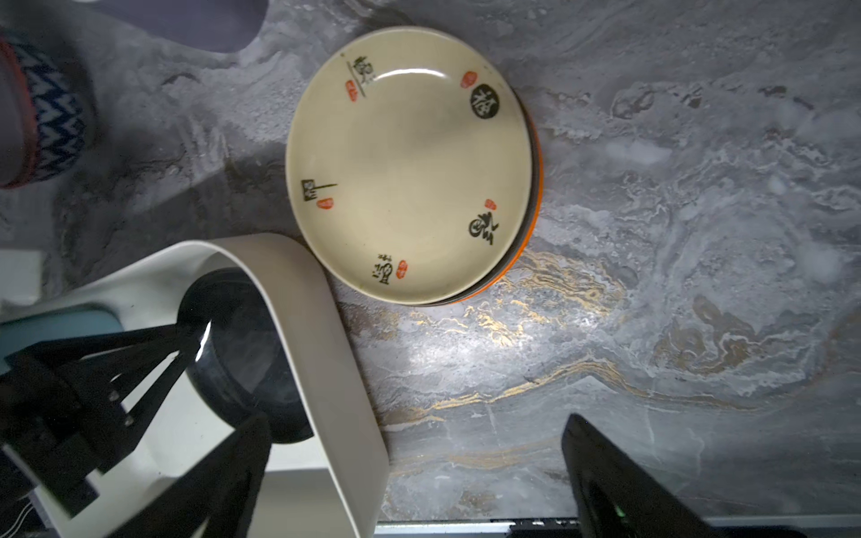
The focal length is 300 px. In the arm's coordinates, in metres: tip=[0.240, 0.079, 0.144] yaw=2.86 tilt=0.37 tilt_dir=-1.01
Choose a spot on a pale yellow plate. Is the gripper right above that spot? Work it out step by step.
Pale yellow plate: at (410, 154)
Spot straight below the gripper: (460, 303)
Offset right in the picture ≈ -0.036 m
Offset up in the picture ≈ 0.092 m
Picture right, in the arm's axes = (cos(yaw), sin(yaw)) = (cos(2.86), sin(2.86)) = (-0.961, 0.278)
Picture up, in the arm's axes = (-sin(yaw), cos(yaw)) = (-0.278, -0.961)
Move = offset right × picture right + offset up × picture up = -0.036 × (-0.961, 0.278) + 0.092 × (-0.278, -0.961) = (0.009, -0.098) m
New position = tip + move = (0.240, 0.079) + (0.009, -0.098) = (0.249, -0.019) m
Length of the move = √(0.009² + (-0.098)²) = 0.098 m
Lined up (within 0.02 m)? 0.098 ≥ 0.02, so no
